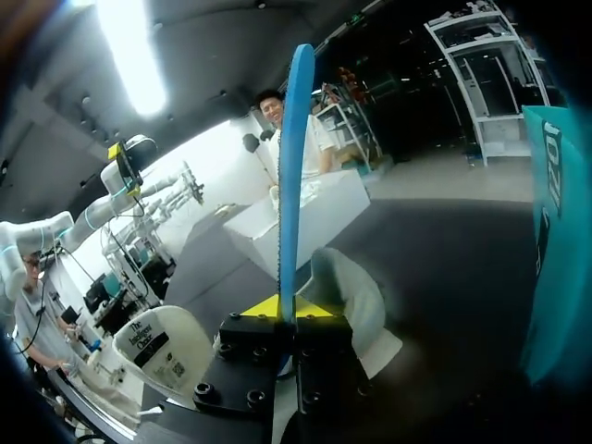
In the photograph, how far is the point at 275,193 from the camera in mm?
659

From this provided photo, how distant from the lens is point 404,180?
7.634 ft

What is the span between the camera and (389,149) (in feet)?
10.489

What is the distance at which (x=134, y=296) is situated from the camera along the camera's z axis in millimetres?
1658

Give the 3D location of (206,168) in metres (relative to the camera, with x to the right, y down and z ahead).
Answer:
(-1.969, -1.315, 4.225)

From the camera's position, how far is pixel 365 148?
302.5 cm

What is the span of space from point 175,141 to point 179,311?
195.76 inches

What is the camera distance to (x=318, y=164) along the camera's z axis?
129.2cm

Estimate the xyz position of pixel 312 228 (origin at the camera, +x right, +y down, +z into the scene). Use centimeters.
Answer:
(4.3, 0.9, 37.7)

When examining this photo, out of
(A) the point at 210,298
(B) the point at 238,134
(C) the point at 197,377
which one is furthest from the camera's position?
(B) the point at 238,134

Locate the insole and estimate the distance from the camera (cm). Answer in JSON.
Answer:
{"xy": [294, 158], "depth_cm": 7.5}

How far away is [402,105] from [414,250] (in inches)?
171.49

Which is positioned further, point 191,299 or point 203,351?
point 191,299

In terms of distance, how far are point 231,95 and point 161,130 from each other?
2038 mm

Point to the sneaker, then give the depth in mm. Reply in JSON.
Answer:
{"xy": [356, 297], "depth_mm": 138}

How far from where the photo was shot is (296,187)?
0.261ft

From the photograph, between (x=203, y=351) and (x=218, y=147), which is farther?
(x=218, y=147)

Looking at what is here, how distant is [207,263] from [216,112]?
4791mm

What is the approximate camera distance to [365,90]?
2881mm
